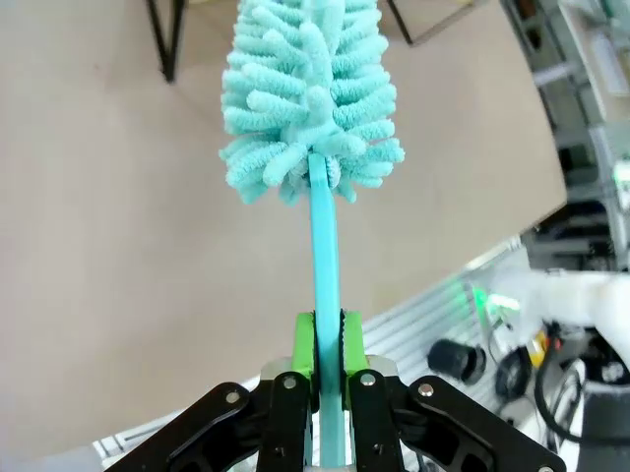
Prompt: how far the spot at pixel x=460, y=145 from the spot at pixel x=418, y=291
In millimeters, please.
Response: 267

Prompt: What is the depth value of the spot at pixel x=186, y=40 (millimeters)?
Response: 392

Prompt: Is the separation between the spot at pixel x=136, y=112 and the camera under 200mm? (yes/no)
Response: no

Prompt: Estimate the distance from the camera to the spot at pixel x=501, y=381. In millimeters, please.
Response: 825

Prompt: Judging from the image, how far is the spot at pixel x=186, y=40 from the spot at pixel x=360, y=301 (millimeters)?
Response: 424

